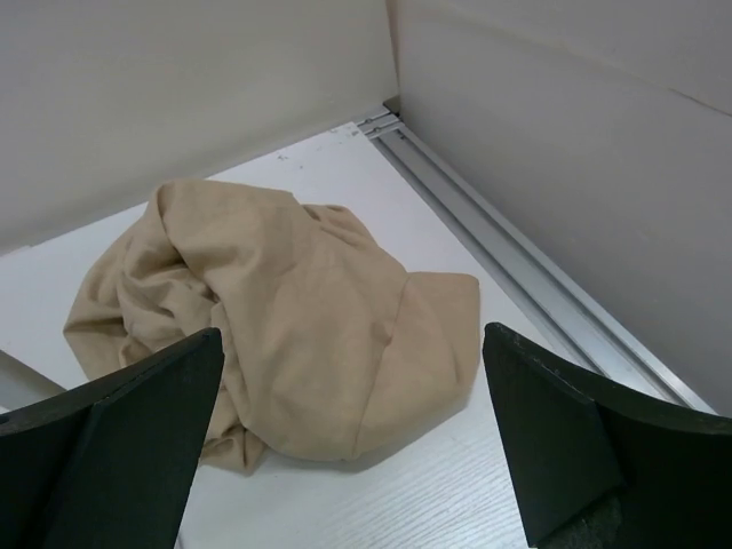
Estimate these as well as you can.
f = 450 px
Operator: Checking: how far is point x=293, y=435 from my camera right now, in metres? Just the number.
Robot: 0.289
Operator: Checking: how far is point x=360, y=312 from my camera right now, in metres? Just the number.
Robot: 0.333
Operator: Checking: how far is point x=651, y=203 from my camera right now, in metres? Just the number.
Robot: 0.302
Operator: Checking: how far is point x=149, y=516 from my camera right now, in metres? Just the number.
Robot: 0.099
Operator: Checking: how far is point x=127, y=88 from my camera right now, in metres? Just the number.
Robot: 0.521
